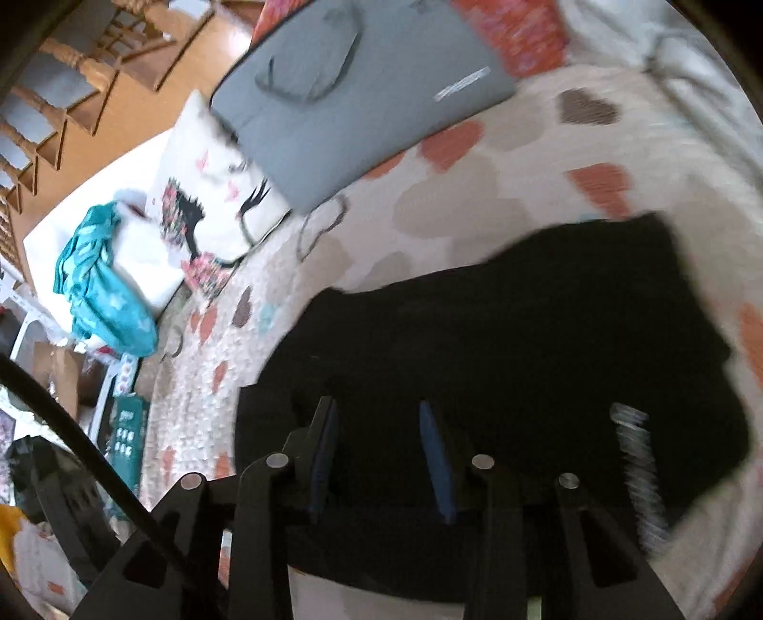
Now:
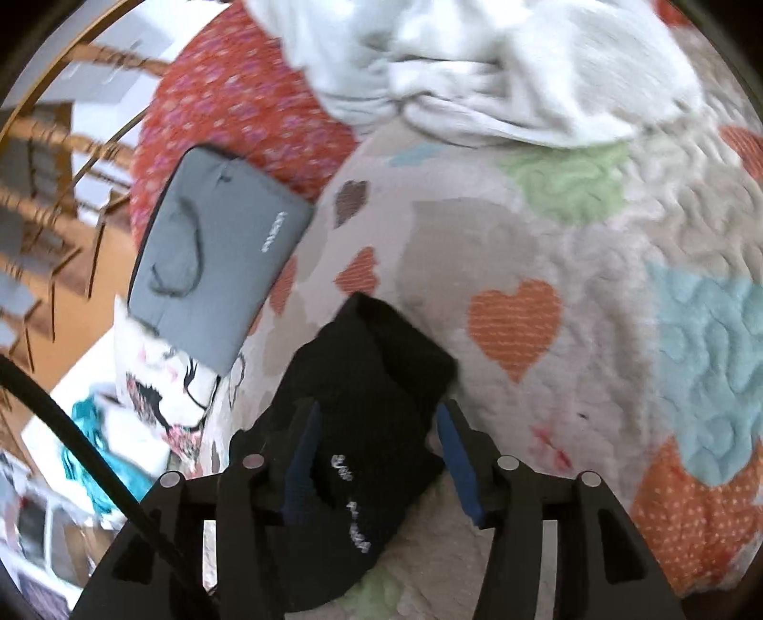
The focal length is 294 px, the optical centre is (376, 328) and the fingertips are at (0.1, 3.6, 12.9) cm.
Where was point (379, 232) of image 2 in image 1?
[638, 161]
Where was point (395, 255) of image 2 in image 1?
[662, 198]
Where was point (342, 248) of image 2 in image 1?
[577, 145]
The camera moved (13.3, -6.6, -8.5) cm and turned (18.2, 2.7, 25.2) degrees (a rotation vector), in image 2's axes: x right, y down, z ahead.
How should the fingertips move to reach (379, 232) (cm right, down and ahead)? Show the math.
In image 1: (638, 161)
Lens distortion: too large to triangulate
Depth by eye ≈ 27.6 cm
Right of the camera ≈ 0.3 cm
Down from the camera ≈ -9.4 cm
From the fingertips = (right, down, depth) − fingertips = (0.3, -9.4, 27.6) − (0.1, 3.6, 12.9) = (0.2, -13.0, 14.7) cm
Is that point where the fingertips would close? no
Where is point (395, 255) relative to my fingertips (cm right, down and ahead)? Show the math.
In image 1: (662, 198)
Lens distortion: too large to triangulate
Depth by eye ≈ 25.0 cm
Right of the camera = (x − centre x) × depth / focal length = (395 − 376) × 25.0 / 294 = 1.6 cm
Down from the camera = (y − centre y) × depth / focal length = (255 − 328) × 25.0 / 294 = -6.2 cm
From the fingertips = (right, down, depth) − fingertips = (1.6, -6.2, 25.0) − (0.1, 3.6, 12.9) = (1.5, -9.8, 12.1) cm
Is that point where the fingertips would close? no
